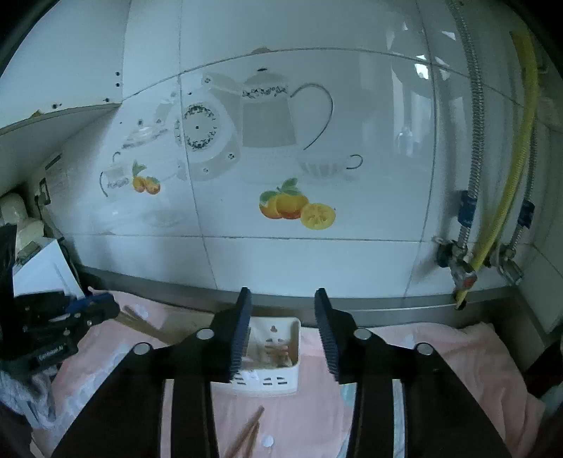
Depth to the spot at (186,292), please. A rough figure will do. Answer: Approx. 38 cm.
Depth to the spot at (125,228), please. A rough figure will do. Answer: Approx. 35 cm.
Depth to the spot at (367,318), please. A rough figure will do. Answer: Approx. 32 cm.
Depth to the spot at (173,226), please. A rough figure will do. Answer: Approx. 33 cm.
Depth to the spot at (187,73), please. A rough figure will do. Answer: Approx. 21 cm.
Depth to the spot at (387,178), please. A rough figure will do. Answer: Approx. 24 cm.
